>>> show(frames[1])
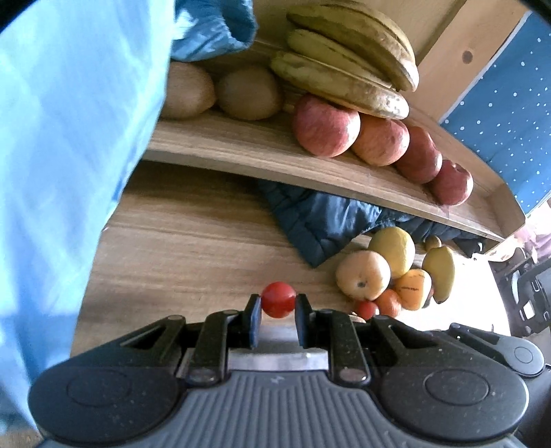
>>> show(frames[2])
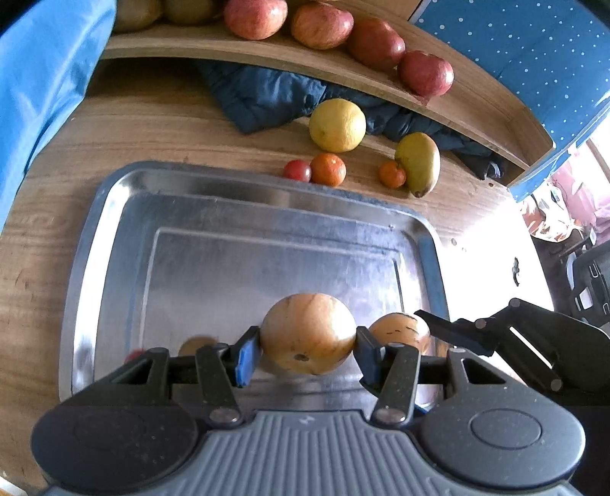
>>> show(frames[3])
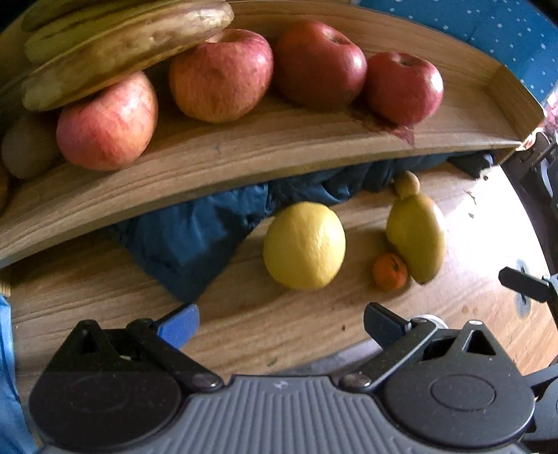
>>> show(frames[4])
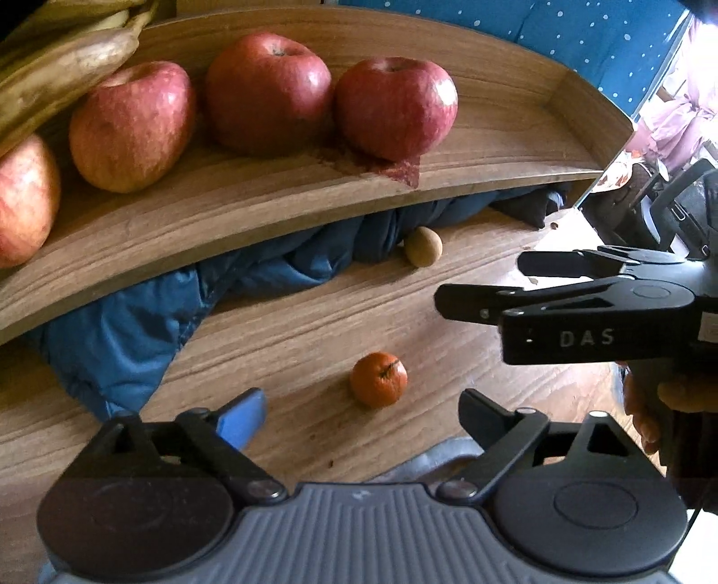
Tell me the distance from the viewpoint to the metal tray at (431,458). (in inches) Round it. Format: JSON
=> {"value_in": 6}
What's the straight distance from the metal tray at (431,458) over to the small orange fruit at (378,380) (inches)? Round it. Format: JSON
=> {"value_in": 2}
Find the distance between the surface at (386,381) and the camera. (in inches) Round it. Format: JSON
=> {"value_in": 7}
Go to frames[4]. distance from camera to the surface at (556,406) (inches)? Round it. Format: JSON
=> {"value_in": 8}
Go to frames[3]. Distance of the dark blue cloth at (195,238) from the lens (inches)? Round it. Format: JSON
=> {"value_in": 6}
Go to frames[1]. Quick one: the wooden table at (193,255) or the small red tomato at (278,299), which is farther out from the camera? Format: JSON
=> {"value": "wooden table"}
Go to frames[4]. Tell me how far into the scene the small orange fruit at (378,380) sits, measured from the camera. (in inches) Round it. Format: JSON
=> {"value_in": 7}
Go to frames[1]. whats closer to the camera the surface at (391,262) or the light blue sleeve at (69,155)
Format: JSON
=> {"value": "light blue sleeve at (69,155)"}
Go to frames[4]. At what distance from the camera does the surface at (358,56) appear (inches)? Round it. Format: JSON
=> {"value_in": 7}
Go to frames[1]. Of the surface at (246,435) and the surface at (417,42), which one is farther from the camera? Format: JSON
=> {"value": "surface at (417,42)"}
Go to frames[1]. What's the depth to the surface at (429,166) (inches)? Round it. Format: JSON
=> {"value_in": 10}
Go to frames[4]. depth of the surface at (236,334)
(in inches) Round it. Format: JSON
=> {"value_in": 7}
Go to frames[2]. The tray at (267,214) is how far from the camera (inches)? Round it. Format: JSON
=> {"value_in": 9}
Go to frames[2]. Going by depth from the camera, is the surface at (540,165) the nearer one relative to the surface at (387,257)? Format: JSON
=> {"value": false}
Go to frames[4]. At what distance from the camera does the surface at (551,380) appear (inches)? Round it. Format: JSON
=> {"value_in": 8}
